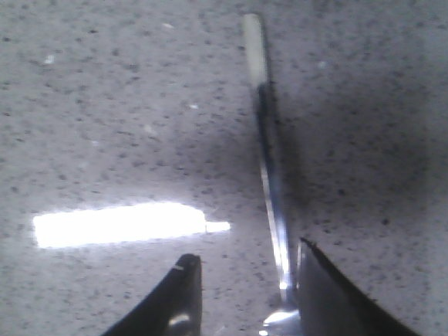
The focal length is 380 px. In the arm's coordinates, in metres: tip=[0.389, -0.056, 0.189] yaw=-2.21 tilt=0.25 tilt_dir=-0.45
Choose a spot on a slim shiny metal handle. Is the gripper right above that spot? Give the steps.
Slim shiny metal handle: at (256, 48)
Where the gripper would land: (259, 223)
Error right in the image ≈ 0.000 m
Error up in the image ≈ 0.085 m
Image right, in the arm's axes = (cos(yaw), sin(yaw)) = (cos(-2.21), sin(-2.21)) = (-0.597, -0.803)
Image up, in the arm's axes = (-sin(yaw), cos(yaw)) = (0.803, -0.597)
Move = error right × image right + error up × image up = 0.000 × (-0.597, -0.803) + 0.085 × (0.803, -0.597) = (0.068, -0.051) m
Goal = tip + move = (0.389, -0.056) + (0.068, -0.051) = (0.457, -0.107) m
Distance to move = √(0.068² + (-0.051)²) = 0.085 m
Lined up (within 0.02 m)? 0.085 ≥ 0.02, so no
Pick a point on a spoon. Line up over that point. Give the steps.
Spoon: at (281, 335)
Where the gripper would land: (259, 223)
Error right in the image ≈ 0.010 m
Error up in the image ≈ -0.061 m
Image right, in the arm's axes = (cos(yaw), sin(yaw)) = (cos(-2.21), sin(-2.21)) = (-0.597, -0.803)
Image up, in the arm's axes = (-sin(yaw), cos(yaw)) = (0.803, -0.597)
Move = error right × image right + error up × image up = 0.010 × (-0.597, -0.803) + (-0.061) × (0.803, -0.597) = (-0.055, 0.028) m
Goal = tip + move = (0.389, -0.056) + (-0.055, 0.028) = (0.334, -0.028) m
Distance to move = √((-0.055)² + 0.028²) = 0.062 m
Lined up before the move (within 0.02 m)? 0.062 ≥ 0.02, so no
